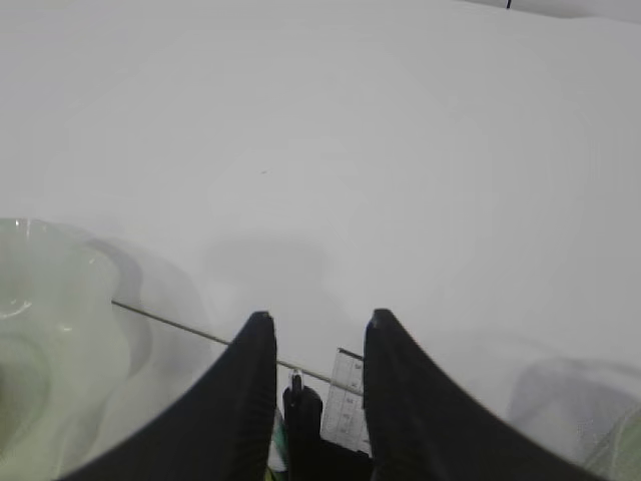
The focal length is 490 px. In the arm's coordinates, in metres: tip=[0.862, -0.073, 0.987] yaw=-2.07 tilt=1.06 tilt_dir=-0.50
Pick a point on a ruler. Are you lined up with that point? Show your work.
Ruler: pixel (344, 428)
Where the gripper would land if it went straight down: (311, 424)
Error right in the picture ~ 0.014 m
Error up in the picture ~ 0.001 m
Picture right, in the arm's axes = (cos(yaw), sin(yaw)) = (cos(-2.07), sin(-2.07)) = (-0.479, -0.878)
Picture up, in the arm's axes = (-sin(yaw), cos(yaw)) = (0.878, -0.479)
Move = error right * picture right + error up * picture up = 0.014 * (-0.479, -0.878) + 0.001 * (0.878, -0.479) = (-0.006, -0.013) m
New position = tip + move = (0.862, -0.073) + (-0.006, -0.013) = (0.856, -0.086) m
Distance to move = sqrt((-0.006)**2 + (-0.013)**2) = 0.014 m
Lined up (within 0.02 m)? 0.014 < 0.02, so yes
